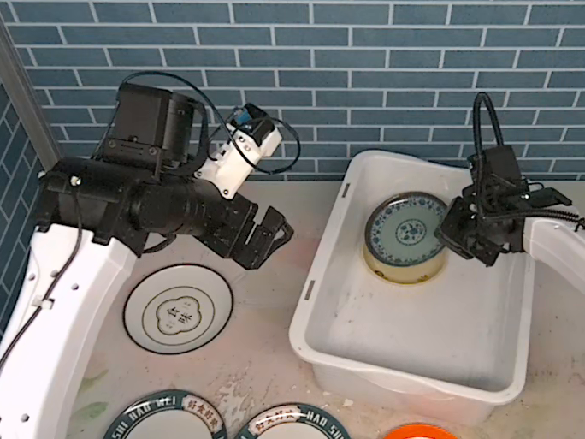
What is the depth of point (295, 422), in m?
0.923
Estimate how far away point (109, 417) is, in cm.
92.8
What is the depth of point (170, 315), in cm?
104.5
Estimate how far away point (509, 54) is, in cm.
104.8
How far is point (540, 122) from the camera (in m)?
1.158
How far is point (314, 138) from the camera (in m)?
1.180
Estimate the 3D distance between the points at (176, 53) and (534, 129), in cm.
65.3
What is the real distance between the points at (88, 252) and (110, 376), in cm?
58.1
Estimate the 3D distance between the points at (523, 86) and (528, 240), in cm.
45.6
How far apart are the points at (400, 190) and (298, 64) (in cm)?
27.6
